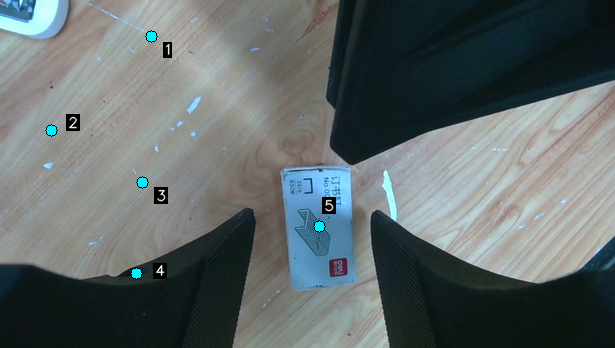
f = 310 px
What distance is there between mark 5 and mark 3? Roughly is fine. Around 8 centimeters.
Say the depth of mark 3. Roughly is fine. It's roughly 15 centimeters from the lens.
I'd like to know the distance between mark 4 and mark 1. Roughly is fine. Best guess: 11 centimeters.
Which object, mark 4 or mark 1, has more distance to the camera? Mark 1 is deeper.
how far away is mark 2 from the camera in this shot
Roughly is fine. It's roughly 14 centimeters from the lens.
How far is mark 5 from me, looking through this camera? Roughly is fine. Mark 5 sits about 14 centimeters away.
